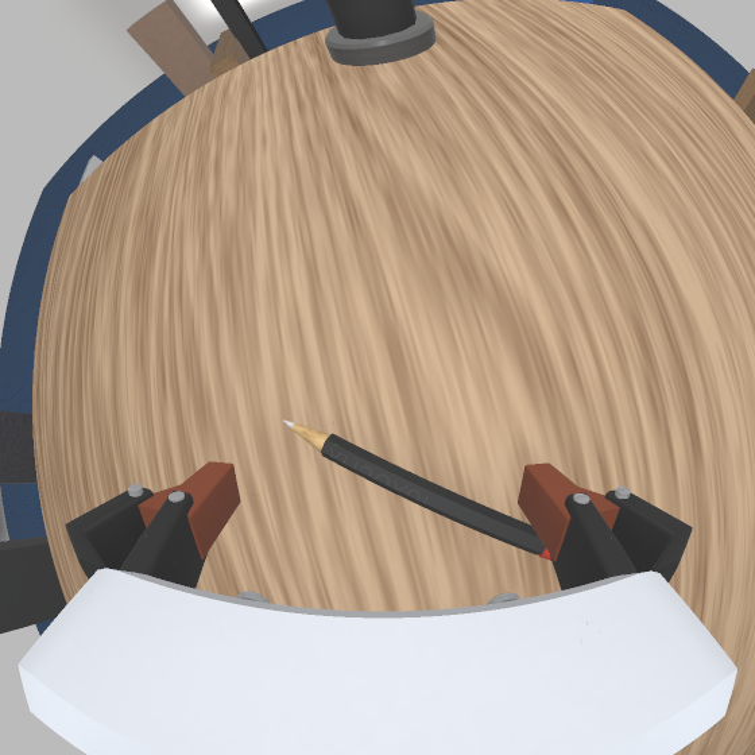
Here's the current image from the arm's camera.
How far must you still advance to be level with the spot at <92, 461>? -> 0.064 meters
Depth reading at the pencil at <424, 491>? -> 0.117 meters
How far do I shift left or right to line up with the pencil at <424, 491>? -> Right by 0.016 meters
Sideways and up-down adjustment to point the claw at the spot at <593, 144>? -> Right by 0.122 meters and up by 0.157 meters
